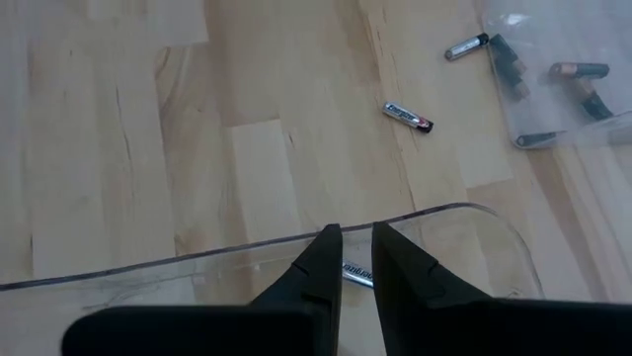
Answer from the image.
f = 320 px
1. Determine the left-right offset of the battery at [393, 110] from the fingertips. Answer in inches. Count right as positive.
+2.0
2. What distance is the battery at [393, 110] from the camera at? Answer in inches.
10.5
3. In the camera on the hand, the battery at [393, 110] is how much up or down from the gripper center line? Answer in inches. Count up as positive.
+0.6
